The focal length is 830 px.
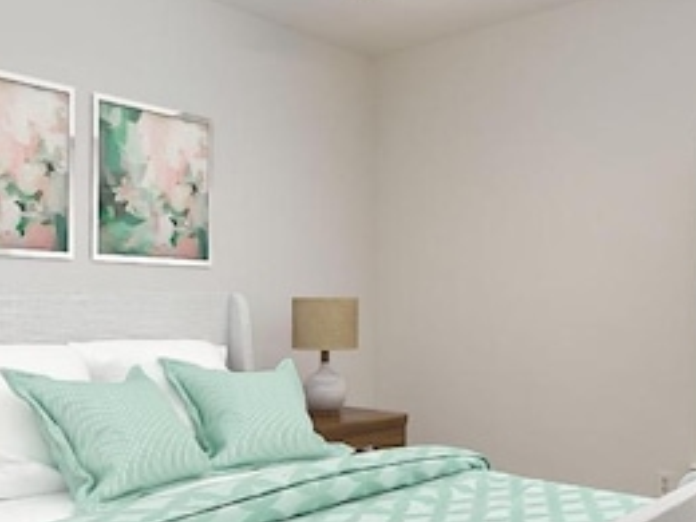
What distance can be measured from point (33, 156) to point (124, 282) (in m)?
0.64

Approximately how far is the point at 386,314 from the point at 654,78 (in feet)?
6.26

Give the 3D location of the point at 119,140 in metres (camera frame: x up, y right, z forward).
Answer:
(0.50, -0.97, 3.60)

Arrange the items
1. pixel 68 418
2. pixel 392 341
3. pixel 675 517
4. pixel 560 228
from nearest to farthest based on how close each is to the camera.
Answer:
pixel 675 517 → pixel 68 418 → pixel 560 228 → pixel 392 341

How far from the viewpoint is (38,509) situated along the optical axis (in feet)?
7.75

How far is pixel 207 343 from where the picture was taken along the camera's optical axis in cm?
354

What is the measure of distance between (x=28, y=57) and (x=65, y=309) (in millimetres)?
989

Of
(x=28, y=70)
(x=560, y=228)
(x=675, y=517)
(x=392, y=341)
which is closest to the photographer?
(x=675, y=517)

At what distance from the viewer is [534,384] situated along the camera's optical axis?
13.3ft

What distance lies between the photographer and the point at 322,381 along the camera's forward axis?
12.7ft

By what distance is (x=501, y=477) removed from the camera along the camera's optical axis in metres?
2.67

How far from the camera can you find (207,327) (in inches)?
148

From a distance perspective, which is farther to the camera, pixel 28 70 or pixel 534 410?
pixel 534 410

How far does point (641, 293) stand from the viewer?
368 cm

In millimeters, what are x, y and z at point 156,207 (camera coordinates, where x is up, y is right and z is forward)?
(227, -843, 3731)

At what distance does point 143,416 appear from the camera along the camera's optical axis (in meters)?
2.53

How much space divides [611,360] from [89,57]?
2.64 meters

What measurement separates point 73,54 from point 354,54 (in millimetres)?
1762

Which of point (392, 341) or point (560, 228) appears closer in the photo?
point (560, 228)

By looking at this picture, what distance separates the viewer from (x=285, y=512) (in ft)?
6.89

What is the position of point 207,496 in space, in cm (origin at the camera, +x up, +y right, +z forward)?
(-59, -35, 205)

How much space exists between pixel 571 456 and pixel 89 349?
7.42 ft

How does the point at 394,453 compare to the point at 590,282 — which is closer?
the point at 394,453
